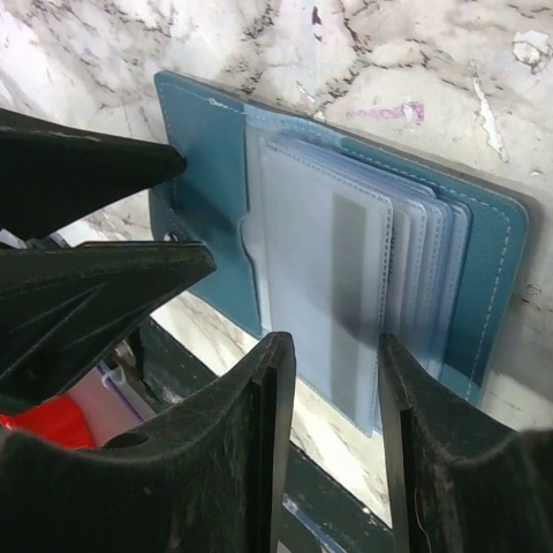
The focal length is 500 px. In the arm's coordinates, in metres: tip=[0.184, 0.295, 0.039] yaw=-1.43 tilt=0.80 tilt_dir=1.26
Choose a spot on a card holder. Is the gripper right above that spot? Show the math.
Card holder: at (221, 127)
Spot straight below the gripper: (358, 326)
Offset right in the picture ~ -0.072 m
Offset up in the picture ~ 0.049 m
Picture right, in the arm's axes = (cos(yaw), sin(yaw)) = (cos(-1.43), sin(-1.43)) = (0.140, -0.990)
Picture up, in the arm's axes = (-sin(yaw), cos(yaw)) = (0.990, 0.140)
Move = offset right * picture right + offset up * picture up = -0.072 * (0.140, -0.990) + 0.049 * (0.990, 0.140) = (0.038, 0.078) m
Target = tip + move = (0.184, 0.295) + (0.038, 0.078) = (0.222, 0.373) m
Distance to move = sqrt(0.038**2 + 0.078**2) = 0.087 m
Lined up (within 0.02 m)? 0.087 >= 0.02, so no
